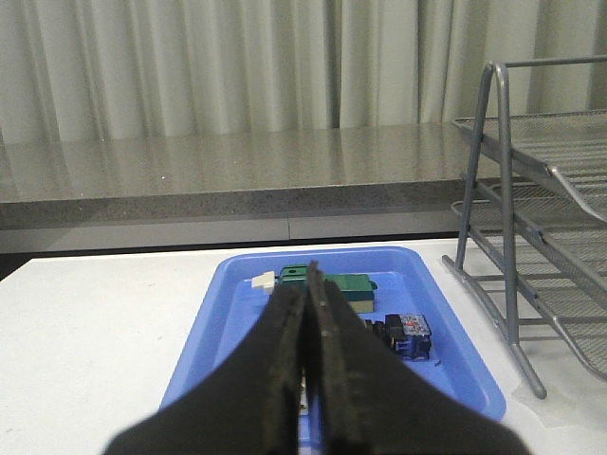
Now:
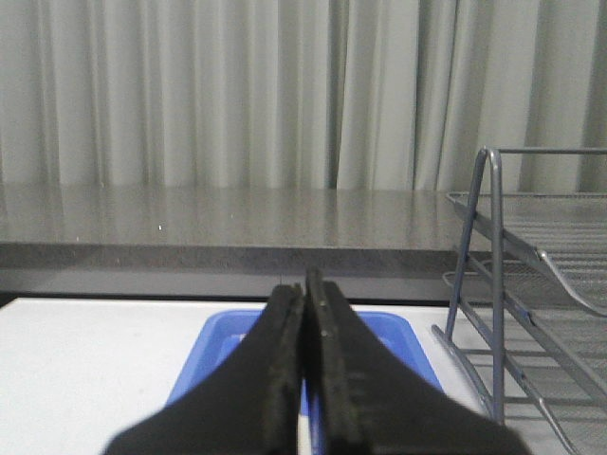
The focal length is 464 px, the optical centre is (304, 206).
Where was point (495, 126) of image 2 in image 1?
[502, 49]
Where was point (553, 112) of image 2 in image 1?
[562, 29]
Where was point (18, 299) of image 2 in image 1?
[32, 259]
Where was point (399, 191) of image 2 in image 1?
[404, 126]
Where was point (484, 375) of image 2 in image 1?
[497, 300]
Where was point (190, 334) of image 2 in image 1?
[202, 280]
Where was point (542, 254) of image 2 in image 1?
[553, 169]
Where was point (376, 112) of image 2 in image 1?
[376, 43]
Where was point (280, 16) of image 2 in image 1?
out of view
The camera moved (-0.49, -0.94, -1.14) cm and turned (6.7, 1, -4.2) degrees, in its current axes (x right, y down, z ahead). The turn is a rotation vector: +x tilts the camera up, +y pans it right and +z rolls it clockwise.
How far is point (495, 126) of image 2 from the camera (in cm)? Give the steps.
Match in image 1: (502, 49)
Lens distortion: small
Without the rotation = (502, 49) rotated by (-6.7, -1, 4.2) degrees = (495, 122)
Parallax in y = 122 - 126 = -4 px, too small to triangulate
Depth ≈ 132.2 cm
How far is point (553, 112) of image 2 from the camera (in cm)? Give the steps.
Match in image 1: (562, 29)
Lens distortion: small
Without the rotation = (562, 29) rotated by (-6.7, -1, 4.2) degrees = (553, 108)
Parallax in y = 108 - 112 = -4 px, too small to triangulate
Depth ≈ 131.2 cm
